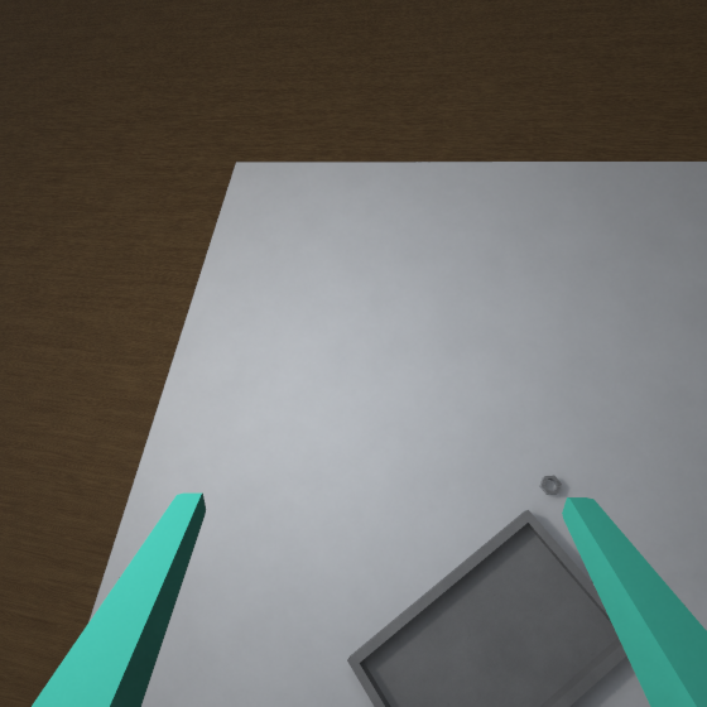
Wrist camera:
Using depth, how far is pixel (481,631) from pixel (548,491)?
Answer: Roughly 5.3 in
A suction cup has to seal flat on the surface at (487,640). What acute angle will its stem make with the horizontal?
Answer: Roughly 90 deg
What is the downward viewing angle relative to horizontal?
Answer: Roughly 66 deg
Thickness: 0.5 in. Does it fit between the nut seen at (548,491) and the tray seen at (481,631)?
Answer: Yes
